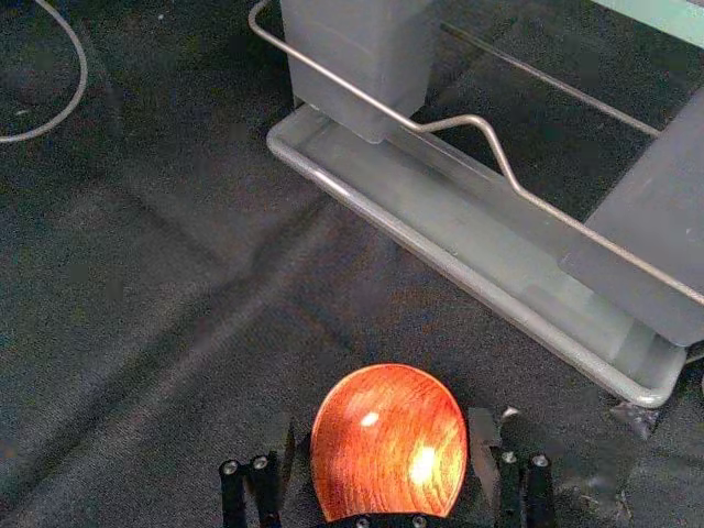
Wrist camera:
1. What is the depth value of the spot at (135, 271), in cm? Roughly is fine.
22cm
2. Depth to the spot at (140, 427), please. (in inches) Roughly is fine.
7in
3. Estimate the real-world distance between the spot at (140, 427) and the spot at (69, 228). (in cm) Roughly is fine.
12cm
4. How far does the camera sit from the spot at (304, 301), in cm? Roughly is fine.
21cm
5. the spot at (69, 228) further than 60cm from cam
no
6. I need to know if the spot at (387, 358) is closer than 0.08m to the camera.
no
